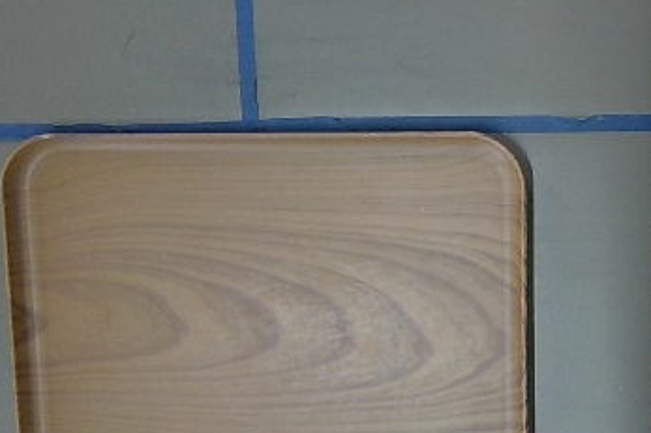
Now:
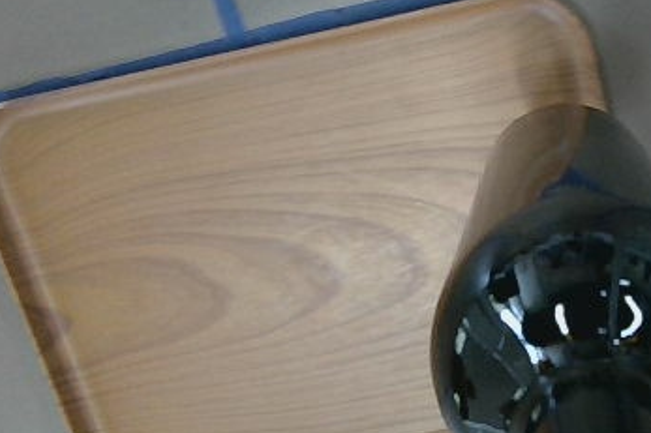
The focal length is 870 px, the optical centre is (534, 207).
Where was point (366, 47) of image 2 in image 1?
[350, 151]
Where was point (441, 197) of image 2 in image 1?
[380, 283]
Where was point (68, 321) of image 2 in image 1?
[44, 323]
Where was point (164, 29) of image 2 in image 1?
[193, 103]
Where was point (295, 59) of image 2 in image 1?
[291, 148]
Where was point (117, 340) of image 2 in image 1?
[81, 347]
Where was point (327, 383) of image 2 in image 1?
[248, 422]
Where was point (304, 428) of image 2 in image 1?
out of view
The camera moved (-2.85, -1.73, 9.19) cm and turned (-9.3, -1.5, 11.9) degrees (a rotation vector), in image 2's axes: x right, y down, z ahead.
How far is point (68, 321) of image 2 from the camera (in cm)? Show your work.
Match in image 1: (44, 323)
Lens distortion: small
With the camera's turn undone = (44, 323) rotated by (9.3, 1.5, -11.9) degrees = (100, 274)
Parallax in y = 274 - 321 = -47 px
Pixels from centre = 274 - 207 = 67 px
Depth = (focal length · move down - pixels from centre · move ahead) / parallax = (870 · (-1.73) - 67 · 9.19) / (-47) = (-1505.1 - 615.73) / (-47) = -2120.83 / (-47) = 45.1 cm
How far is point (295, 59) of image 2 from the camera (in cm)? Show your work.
Match in image 1: (291, 148)
Lens distortion: small
With the camera's turn undone = (291, 148) rotated by (9.3, 1.5, -11.9) degrees = (289, 56)
Parallax in x = 289 - 295 = -6 px, too small to triangulate
Depth by eye ≈ 41.4 cm
